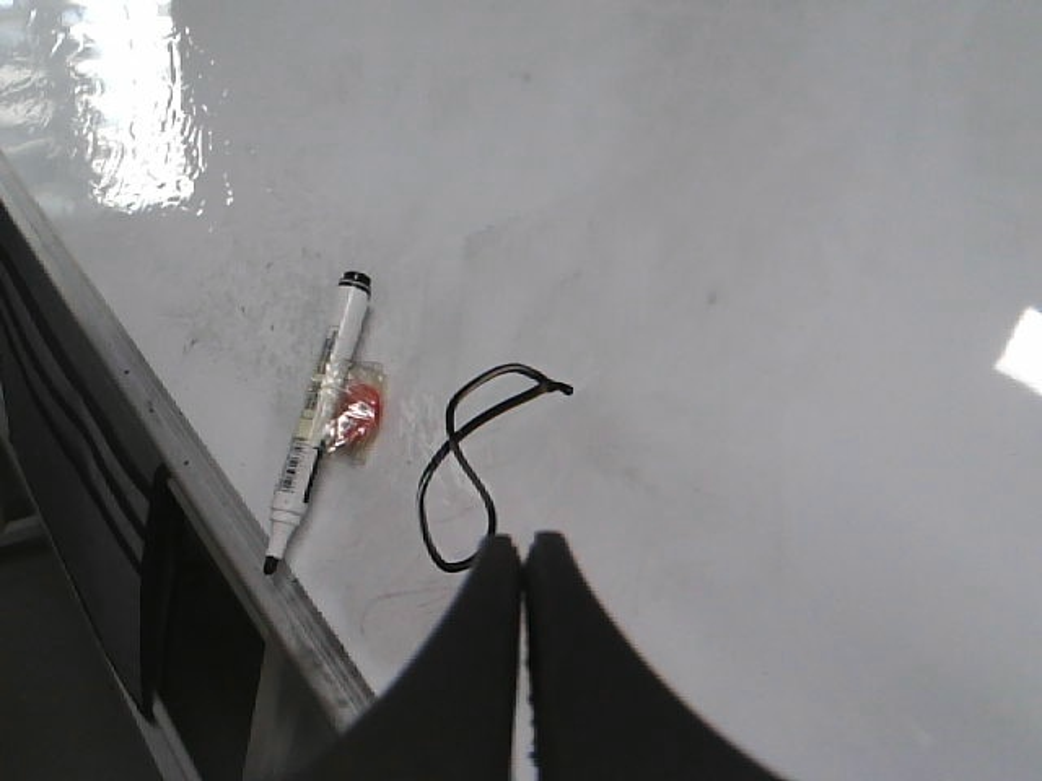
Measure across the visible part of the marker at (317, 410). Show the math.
Actual size ≈ 14.6 cm
Endpoints: (268, 574), (359, 271)
Apparent size = sqrt((359 - 268)^2 + (574 - 271)^2) = 316 px
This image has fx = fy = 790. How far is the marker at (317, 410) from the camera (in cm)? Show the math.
Depth = focal length * actual size / apparent size = 790 * 14.6 / 316 = 36.5 cm
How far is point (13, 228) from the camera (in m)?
0.528
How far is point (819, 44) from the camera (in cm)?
35.0
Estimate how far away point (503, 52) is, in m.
0.419
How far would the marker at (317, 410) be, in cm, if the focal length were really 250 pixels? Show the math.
Depth = focal length * actual size / apparent size = 250 * 14.6 / 316 = 11.6 cm
